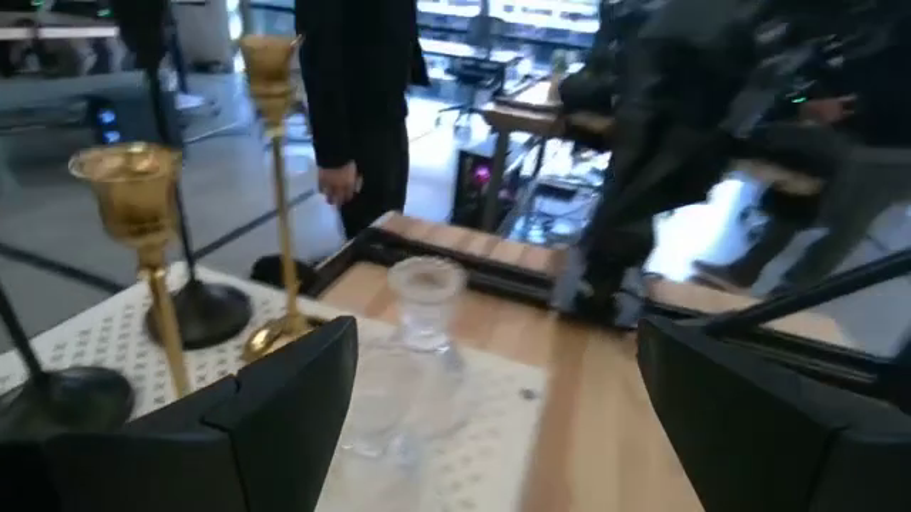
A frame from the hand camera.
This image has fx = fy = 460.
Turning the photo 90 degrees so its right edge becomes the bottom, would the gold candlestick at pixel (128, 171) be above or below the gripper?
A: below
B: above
B
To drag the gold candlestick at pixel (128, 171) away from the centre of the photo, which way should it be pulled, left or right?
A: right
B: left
B
